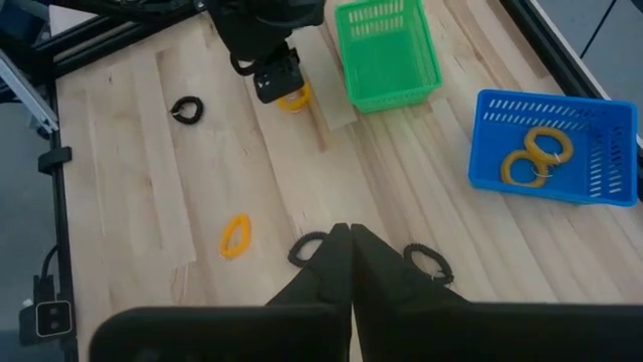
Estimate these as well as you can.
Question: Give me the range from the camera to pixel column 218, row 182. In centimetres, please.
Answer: I'd say 46.9 cm.

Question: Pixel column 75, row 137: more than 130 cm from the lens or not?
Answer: No.

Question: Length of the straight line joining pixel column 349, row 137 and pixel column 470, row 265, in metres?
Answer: About 0.221 m, straight-line.

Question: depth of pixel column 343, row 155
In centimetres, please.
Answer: 44.4 cm.

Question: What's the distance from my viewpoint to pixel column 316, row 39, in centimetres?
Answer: Approximately 50.5 cm.

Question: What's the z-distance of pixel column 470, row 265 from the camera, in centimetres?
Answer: Estimated at 37.6 cm.

